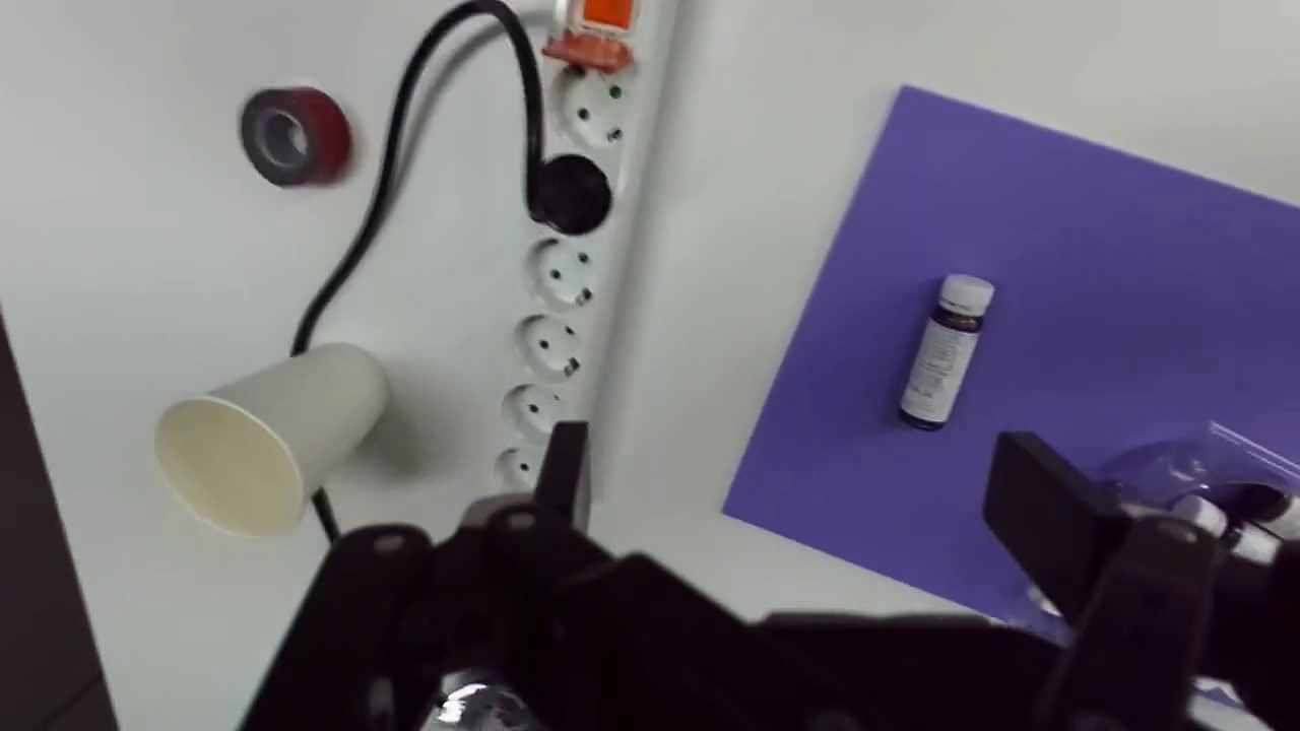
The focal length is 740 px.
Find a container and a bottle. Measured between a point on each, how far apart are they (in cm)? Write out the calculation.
Container: pixel (1184, 461), depth ~ 38.0 cm
Bottle: pixel (939, 361), depth ~ 36.3 cm
Gap across the image ~ 14.0 cm
Depth gap = 38.0 - 36.3 = 1.7 cm
Straight-line distance = sqrt(gap across the image**2 + depth gap**2) = sqrt(14.0**2 + 1.7**2) = 14.1 cm
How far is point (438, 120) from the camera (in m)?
0.397
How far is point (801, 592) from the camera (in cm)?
46.9
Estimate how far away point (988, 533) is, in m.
0.423
